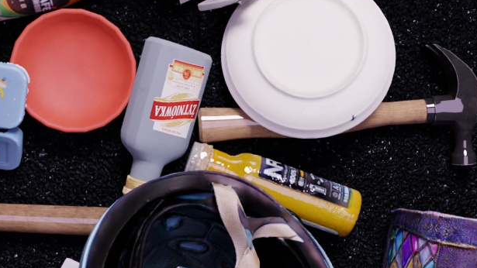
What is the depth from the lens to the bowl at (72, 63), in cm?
72.2
